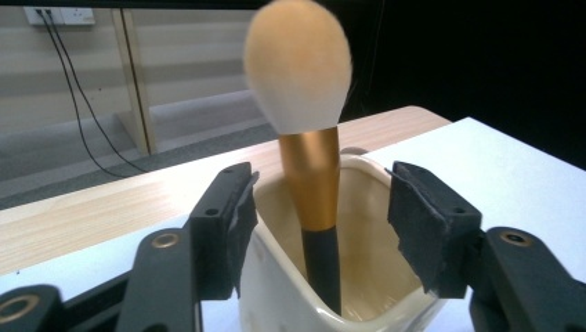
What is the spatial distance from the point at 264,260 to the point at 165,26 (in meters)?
1.29

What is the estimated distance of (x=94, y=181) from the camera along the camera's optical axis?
1.20 metres

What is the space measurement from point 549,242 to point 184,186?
36.7cm

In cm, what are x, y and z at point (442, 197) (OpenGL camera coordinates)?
(4.0, -0.8, -8.0)

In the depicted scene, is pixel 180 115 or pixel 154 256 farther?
pixel 180 115

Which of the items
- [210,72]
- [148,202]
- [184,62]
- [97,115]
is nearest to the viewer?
[148,202]

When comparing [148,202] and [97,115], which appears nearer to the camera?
[148,202]

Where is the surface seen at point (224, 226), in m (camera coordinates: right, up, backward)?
(-0.016, -0.014, -0.072)

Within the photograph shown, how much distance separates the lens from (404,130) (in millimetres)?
482

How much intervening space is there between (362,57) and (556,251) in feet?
3.87

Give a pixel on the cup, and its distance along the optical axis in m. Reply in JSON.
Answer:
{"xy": [360, 168], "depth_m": 0.163}

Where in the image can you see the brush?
[297, 68]

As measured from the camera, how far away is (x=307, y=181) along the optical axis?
104 millimetres

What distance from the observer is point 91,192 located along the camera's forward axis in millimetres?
296

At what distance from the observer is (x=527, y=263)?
0.06 meters

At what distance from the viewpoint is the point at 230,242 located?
7.4 centimetres

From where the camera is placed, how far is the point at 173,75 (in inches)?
50.11

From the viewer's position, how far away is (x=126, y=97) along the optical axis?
119.4 cm

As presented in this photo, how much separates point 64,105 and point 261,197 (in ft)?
4.12
